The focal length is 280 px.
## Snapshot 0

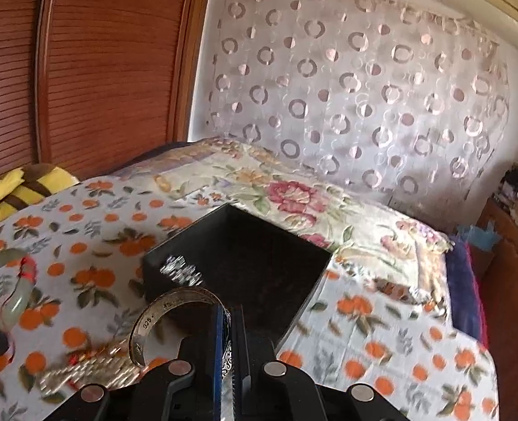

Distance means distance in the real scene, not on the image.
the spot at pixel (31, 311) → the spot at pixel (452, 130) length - 2209 millimetres
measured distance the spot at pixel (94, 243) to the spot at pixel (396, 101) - 1988 millimetres
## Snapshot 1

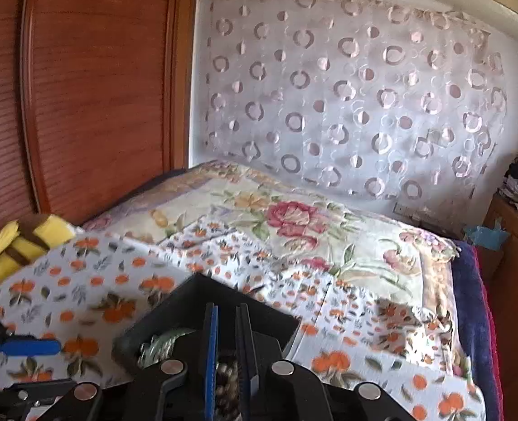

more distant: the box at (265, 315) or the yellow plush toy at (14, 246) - the yellow plush toy
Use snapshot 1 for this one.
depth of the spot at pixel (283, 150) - 2105 millimetres
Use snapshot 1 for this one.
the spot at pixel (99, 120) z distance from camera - 894 millimetres
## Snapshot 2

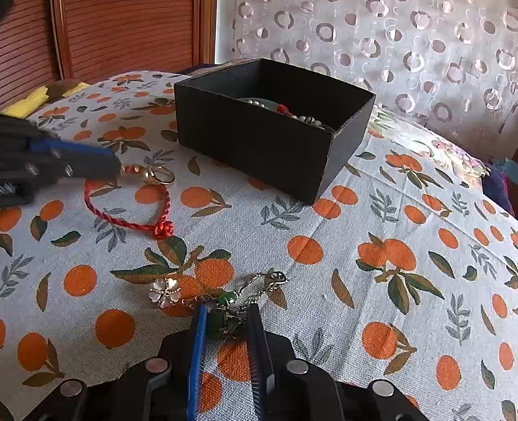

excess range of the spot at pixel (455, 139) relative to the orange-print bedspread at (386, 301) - 1487 millimetres
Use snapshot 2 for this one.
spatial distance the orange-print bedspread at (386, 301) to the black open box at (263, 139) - 123 millimetres
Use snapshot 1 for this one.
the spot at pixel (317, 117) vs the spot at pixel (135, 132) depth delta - 812 millimetres
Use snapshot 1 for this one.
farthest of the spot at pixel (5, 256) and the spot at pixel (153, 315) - the spot at pixel (5, 256)
